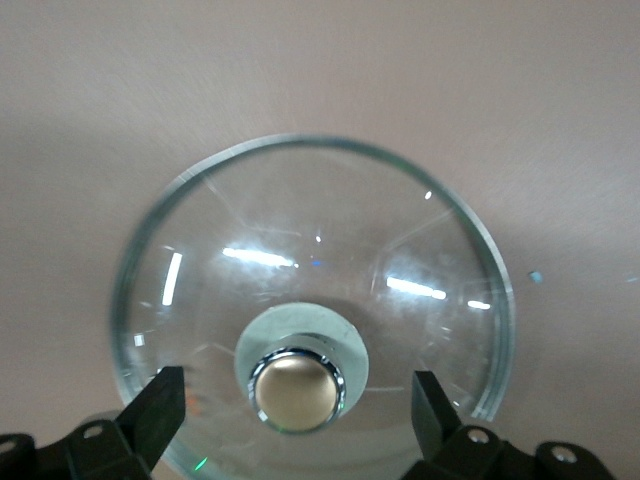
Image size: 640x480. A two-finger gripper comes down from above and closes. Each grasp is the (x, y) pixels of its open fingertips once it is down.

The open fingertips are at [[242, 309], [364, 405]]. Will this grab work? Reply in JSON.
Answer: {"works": true}

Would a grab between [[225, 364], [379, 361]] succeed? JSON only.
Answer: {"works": true}

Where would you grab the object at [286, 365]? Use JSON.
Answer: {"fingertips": [[222, 337], [384, 369]]}

